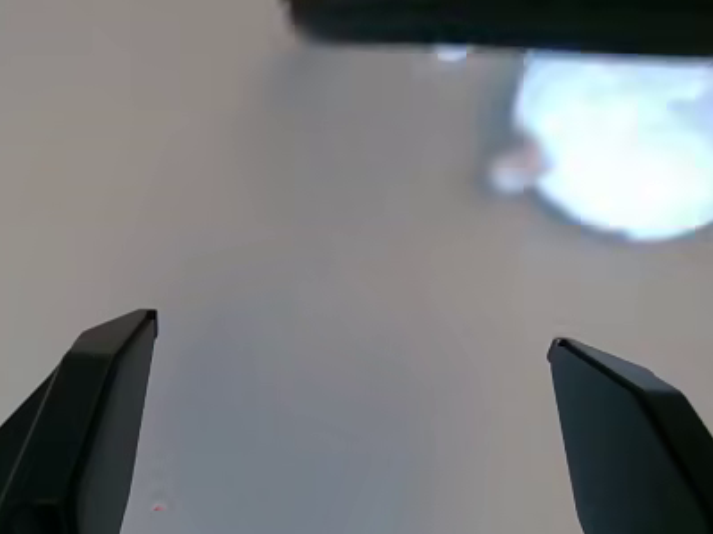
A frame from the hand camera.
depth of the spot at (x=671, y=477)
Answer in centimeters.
9.0
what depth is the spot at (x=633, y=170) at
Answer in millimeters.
240
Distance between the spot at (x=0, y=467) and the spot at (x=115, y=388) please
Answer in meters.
0.020
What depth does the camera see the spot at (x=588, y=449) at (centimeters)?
11.3
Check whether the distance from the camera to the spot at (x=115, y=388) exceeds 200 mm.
No.
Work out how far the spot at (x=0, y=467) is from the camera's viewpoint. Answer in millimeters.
78
